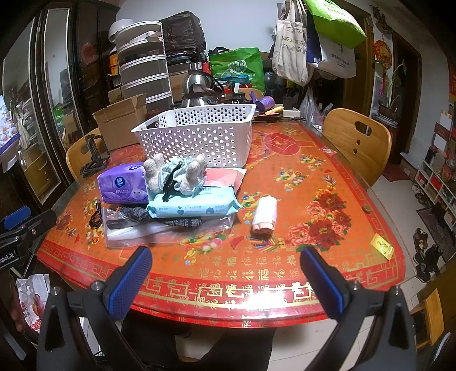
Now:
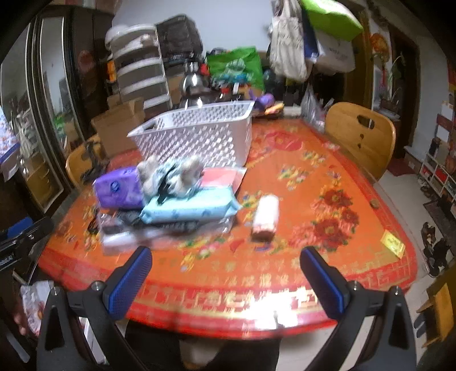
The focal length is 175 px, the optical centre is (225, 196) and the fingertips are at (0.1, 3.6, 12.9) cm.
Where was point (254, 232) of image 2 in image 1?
[254, 230]
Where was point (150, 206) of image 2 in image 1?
[156, 203]
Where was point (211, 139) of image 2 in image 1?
[214, 139]
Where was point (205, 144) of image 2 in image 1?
[208, 144]
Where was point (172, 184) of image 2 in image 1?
[177, 182]
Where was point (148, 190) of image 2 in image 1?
[153, 187]
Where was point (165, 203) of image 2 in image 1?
[170, 200]
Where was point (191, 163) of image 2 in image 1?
[198, 163]
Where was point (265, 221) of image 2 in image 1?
[264, 221]
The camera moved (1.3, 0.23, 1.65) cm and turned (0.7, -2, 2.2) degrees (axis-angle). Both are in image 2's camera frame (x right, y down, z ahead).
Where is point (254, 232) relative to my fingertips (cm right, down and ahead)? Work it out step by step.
In image 1: (254, 230)
Lens distortion: small
Corrected for the turn = (254, 230) rotated by (-0.7, 2, -2.2) degrees = (262, 231)
Shift in x = 262 − 254 = 8 px, too small to triangulate
Estimated depth ≈ 23.3 cm
Right of the camera ≈ 4.0 cm
Down from the camera ≈ 4.9 cm
Offset = (right, down, depth) − fingertips = (4.0, 4.9, 23.3) − (0.1, 3.6, 12.9) = (3.9, 1.3, 10.4) cm
Between the fingers? no
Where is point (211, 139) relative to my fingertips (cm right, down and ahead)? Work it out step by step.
In image 1: (214, 139)
Lens distortion: small
Corrected for the turn = (214, 139) rotated by (-0.7, 2, -2.2) degrees = (218, 142)
Shift in x = 218 − 211 = 7 px, too small to triangulate
Estimated depth ≈ 33.7 cm
Right of the camera ≈ -2.7 cm
Down from the camera ≈ -11.4 cm
Offset = (right, down, depth) − fingertips = (-2.7, -11.4, 33.7) − (0.1, 3.6, 12.9) = (-2.8, -15.0, 20.8) cm
Between the fingers? no
